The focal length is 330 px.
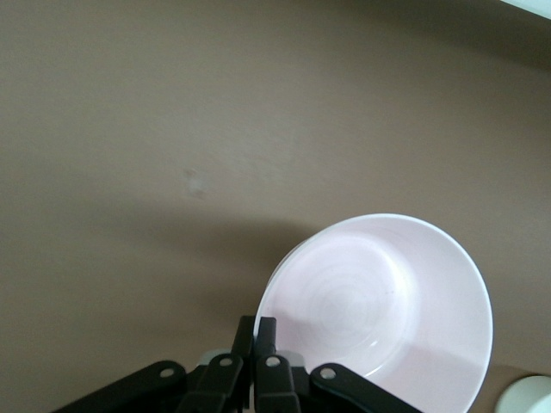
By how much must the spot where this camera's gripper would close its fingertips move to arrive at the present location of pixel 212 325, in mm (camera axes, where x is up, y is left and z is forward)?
(-59, 59, 186)

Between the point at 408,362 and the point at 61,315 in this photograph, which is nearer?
the point at 408,362

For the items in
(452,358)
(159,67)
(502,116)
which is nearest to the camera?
(452,358)

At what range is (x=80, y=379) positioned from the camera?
34.1 centimetres

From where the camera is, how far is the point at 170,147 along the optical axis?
1.077ft

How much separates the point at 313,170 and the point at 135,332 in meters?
0.25

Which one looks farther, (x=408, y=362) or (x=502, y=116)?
(x=502, y=116)

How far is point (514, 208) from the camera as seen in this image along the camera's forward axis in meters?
0.37

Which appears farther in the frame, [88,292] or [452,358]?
[88,292]

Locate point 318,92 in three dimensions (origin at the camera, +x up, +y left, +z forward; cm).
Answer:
(11.9, -4.0, 33.5)

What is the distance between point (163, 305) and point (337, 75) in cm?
29.4

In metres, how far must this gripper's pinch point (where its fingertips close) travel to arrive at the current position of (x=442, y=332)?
0.10

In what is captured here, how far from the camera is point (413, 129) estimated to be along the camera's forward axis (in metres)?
0.35

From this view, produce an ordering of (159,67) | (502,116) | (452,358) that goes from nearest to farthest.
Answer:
(452,358)
(159,67)
(502,116)

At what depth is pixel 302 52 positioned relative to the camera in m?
0.33

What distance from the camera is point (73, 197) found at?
0.32 meters

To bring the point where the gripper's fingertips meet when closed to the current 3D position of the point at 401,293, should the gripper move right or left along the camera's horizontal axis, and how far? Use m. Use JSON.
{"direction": "right", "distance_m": 0.082}

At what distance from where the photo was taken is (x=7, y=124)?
12.28 inches

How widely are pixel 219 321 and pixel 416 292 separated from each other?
22.5cm

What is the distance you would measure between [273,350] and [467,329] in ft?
0.34

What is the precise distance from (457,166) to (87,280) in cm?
40.2

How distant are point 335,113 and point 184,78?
15.2cm

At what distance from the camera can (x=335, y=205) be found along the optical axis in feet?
1.14

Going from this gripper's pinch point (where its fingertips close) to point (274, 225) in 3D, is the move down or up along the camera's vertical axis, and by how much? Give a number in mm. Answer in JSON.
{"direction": "up", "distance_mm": 46}

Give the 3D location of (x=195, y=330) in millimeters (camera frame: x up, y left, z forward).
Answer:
(-127, 87, 349)

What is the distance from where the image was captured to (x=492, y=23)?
1.130 feet

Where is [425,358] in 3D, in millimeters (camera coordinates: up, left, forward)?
(-81, -80, 180)
